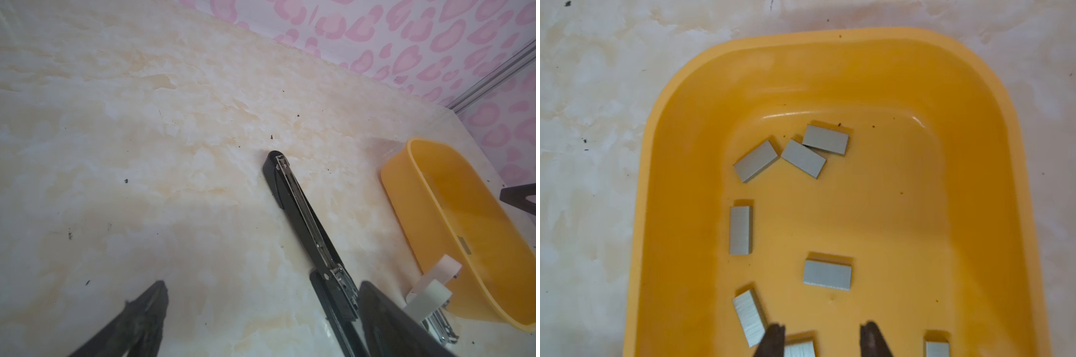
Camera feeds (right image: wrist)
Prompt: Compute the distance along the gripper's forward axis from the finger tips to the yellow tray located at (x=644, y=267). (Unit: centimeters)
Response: About 4.8cm

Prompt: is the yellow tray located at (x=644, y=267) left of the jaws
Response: Yes

